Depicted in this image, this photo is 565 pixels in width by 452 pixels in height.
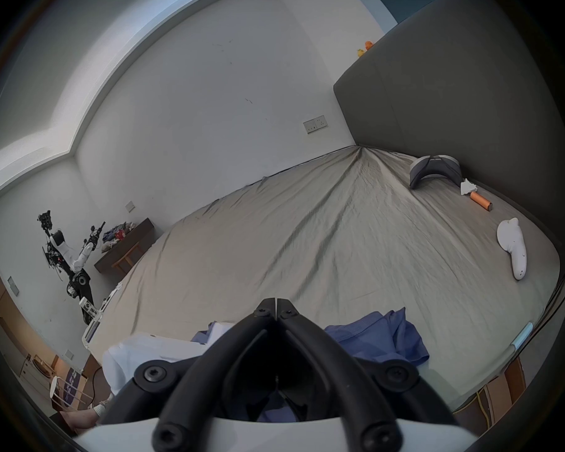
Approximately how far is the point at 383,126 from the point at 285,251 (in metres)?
0.763

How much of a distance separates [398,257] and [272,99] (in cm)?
136.3

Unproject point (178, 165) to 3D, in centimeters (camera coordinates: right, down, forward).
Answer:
(-95.7, -56.2, 138.4)

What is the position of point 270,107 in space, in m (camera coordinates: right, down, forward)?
(-0.087, -0.914, 1.161)

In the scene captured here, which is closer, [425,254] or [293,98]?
[425,254]

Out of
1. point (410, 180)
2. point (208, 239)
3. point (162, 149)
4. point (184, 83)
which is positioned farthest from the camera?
point (162, 149)

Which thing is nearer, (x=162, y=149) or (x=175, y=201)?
(x=162, y=149)

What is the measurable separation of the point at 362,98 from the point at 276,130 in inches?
28.51

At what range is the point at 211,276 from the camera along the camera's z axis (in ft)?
1.657

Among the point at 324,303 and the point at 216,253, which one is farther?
the point at 216,253

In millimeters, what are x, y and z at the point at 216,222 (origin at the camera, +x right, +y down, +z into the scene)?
(-383, -20, 970)

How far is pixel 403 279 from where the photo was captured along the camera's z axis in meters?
0.238

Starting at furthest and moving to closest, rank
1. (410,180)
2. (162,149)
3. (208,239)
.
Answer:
(162,149) → (208,239) → (410,180)

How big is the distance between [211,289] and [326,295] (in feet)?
1.066

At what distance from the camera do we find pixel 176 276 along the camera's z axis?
603mm

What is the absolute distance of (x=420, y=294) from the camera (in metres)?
0.202

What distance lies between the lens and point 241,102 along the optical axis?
3.743 feet

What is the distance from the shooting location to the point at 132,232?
4.623ft

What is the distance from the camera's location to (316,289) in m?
0.312

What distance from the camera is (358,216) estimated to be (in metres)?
0.437

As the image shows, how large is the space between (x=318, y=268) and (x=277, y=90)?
53.01 inches

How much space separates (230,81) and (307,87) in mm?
602

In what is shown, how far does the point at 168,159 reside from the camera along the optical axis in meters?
1.350
